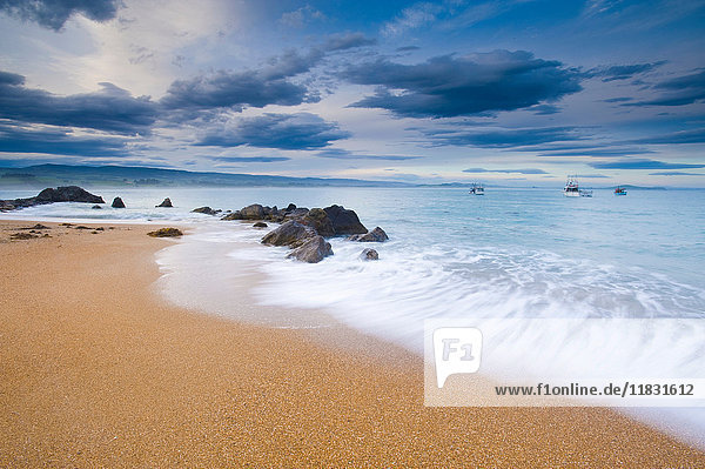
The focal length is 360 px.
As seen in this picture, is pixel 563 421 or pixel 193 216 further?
pixel 193 216

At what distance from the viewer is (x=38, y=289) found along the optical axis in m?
6.12

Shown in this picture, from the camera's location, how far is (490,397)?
3299mm

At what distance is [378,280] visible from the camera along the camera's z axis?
8148 mm

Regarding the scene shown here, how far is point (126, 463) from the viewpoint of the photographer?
2354 mm

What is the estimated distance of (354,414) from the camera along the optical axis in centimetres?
294

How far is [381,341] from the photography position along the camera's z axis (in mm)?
4609

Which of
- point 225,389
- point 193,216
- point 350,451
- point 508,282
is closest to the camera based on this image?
point 350,451

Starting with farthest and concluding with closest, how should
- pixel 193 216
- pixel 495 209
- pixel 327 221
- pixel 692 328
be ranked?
pixel 495 209 → pixel 193 216 → pixel 327 221 → pixel 692 328

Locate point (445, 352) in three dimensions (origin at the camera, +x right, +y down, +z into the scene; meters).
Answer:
(1.15, 1.44, 4.37)

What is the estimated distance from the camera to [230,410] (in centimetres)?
291

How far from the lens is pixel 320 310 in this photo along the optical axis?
5828 mm

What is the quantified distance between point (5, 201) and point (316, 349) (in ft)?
140

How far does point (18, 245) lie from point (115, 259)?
4028 millimetres

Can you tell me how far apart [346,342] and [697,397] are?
3578 mm

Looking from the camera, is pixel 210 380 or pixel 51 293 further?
pixel 51 293

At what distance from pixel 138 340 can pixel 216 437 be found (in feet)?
7.51

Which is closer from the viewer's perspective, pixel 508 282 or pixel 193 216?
pixel 508 282

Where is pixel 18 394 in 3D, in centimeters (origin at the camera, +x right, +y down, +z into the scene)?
(-288, 138, 307)

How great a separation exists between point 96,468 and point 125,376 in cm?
121

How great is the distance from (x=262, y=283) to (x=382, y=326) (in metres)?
3.21

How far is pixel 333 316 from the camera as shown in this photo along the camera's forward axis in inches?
219

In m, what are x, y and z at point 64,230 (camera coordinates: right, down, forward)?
(-12.30, -0.15, 15.19)
